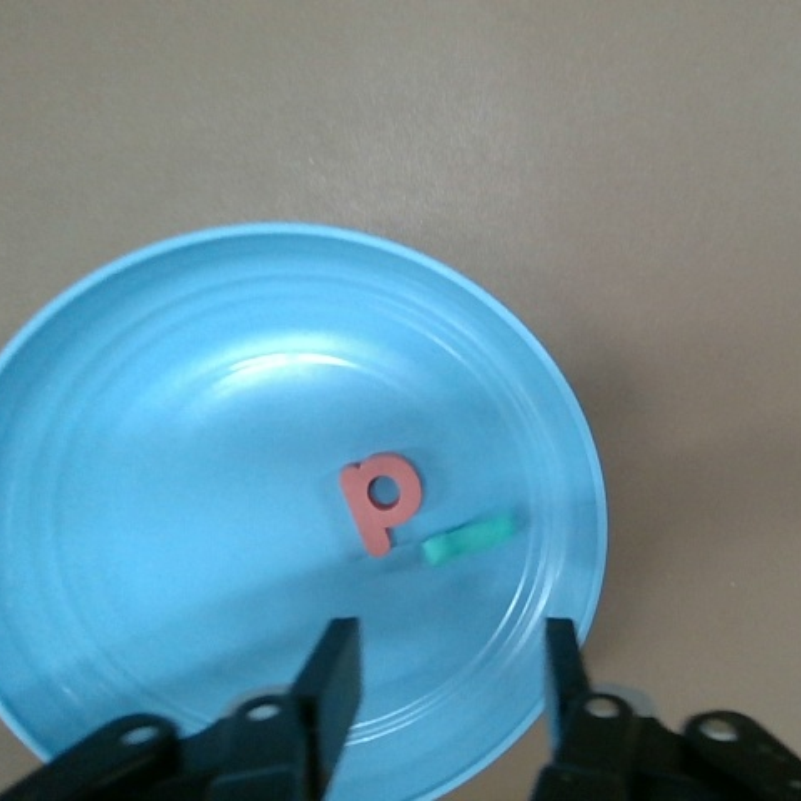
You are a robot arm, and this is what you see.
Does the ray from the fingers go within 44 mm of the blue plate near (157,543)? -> no
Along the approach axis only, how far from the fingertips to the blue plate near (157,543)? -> 48 mm
